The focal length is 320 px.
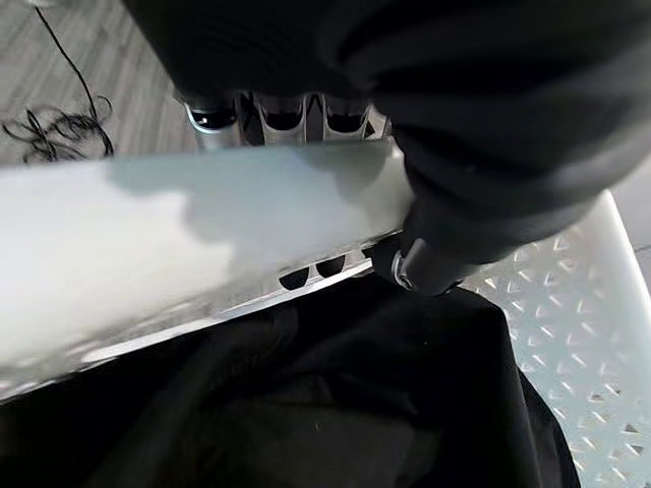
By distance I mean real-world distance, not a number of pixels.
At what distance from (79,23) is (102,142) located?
468 mm

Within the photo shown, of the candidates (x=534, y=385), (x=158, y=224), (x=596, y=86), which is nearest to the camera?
(x=596, y=86)

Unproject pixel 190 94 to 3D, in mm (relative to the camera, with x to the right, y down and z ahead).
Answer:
(-33, -40, 74)

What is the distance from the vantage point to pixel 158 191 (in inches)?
2.72

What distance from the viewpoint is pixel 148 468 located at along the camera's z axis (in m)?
0.097

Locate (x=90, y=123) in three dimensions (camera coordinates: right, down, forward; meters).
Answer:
(-0.717, -0.414, 0.935)

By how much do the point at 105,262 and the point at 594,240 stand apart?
0.547ft

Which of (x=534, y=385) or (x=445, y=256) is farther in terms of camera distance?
(x=534, y=385)

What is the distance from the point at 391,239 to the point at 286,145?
0.044 meters

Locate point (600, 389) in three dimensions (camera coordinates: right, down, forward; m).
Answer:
(0.121, 0.057, 0.144)

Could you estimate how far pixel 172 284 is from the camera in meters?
0.077

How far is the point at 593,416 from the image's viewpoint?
0.488 ft

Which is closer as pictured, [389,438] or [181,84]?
[181,84]

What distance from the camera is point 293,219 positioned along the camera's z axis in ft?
0.257

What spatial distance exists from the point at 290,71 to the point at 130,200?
42 millimetres

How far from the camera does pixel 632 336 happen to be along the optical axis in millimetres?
129

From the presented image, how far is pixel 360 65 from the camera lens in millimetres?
51

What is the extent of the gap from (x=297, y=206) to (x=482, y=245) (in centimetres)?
4.3

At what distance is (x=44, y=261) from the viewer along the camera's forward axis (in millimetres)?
63

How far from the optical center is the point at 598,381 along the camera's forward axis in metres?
0.144

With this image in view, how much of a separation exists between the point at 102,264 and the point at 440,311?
0.438ft

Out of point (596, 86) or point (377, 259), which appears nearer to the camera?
point (596, 86)

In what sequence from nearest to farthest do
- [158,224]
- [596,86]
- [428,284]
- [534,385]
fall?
[596,86], [158,224], [428,284], [534,385]
